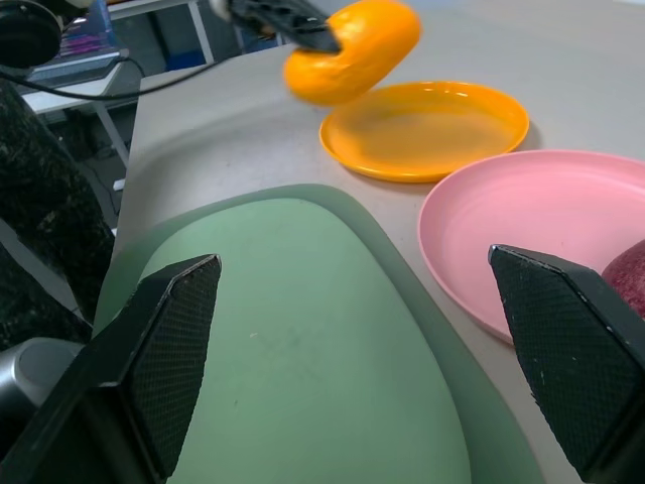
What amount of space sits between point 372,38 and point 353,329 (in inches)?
7.36

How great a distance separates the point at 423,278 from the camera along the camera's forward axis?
0.829 feet

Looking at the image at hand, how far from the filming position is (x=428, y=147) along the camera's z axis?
0.369m

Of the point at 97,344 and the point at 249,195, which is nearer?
the point at 97,344

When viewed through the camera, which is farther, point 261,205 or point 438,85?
point 438,85

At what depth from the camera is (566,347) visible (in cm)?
7.1

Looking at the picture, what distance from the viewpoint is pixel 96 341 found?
0.206ft

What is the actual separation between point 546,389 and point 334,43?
0.246 meters

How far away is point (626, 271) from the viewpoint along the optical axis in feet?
0.642

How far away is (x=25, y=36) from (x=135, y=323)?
39.3cm

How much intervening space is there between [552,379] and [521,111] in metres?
0.347

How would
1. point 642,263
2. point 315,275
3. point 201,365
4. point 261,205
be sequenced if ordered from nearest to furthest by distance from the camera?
point 201,365, point 642,263, point 315,275, point 261,205

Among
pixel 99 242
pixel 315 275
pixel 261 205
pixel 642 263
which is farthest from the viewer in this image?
pixel 99 242

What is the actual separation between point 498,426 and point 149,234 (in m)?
0.286

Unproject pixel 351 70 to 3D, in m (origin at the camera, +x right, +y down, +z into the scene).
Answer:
(0.023, -0.116, 0.269)

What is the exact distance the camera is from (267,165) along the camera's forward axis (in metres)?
0.394

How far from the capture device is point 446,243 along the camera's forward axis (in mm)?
268

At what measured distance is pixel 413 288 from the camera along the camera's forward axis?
0.810 ft

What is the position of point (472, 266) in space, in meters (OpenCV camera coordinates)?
(0.098, 0.016, 0.251)

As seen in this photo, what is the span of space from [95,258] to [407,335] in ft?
2.798

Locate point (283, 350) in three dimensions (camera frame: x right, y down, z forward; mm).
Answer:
(-19, 63, 228)

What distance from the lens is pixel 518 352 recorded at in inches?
3.50

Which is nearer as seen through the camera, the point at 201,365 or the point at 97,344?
the point at 97,344
